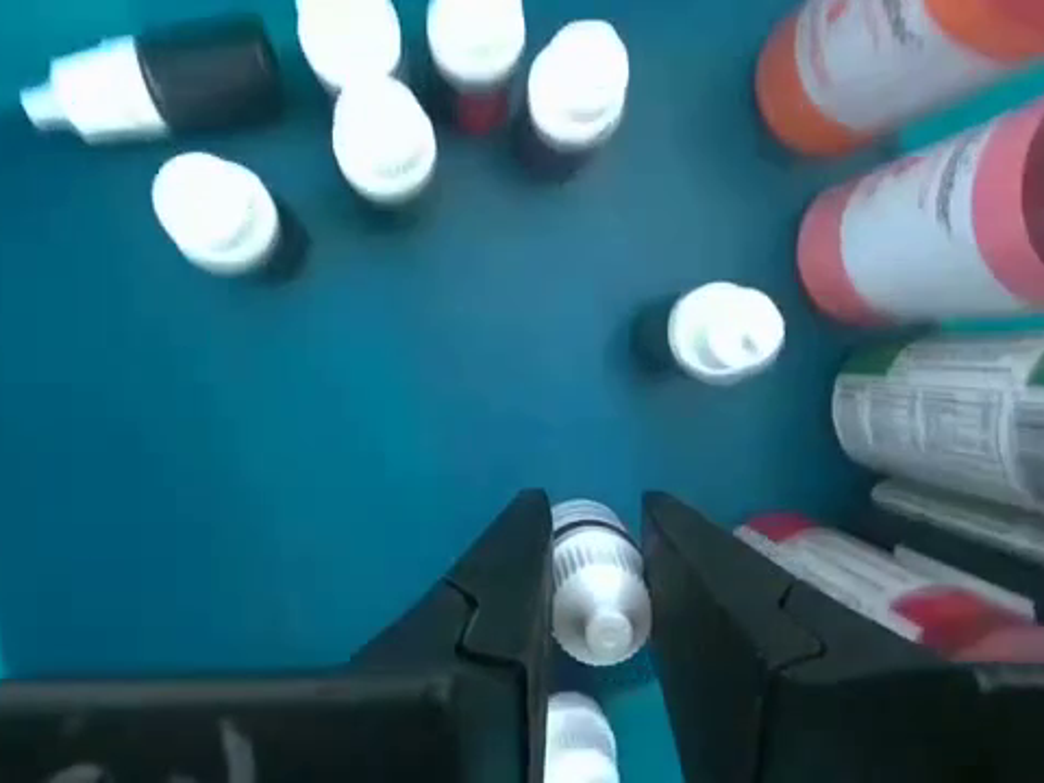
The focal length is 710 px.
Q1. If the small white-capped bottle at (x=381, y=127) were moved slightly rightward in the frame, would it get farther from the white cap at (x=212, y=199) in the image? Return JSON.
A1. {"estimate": "yes"}

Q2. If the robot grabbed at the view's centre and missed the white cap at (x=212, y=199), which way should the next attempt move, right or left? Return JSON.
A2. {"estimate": "left"}

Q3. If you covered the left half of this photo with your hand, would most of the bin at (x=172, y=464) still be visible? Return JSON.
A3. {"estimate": "no"}

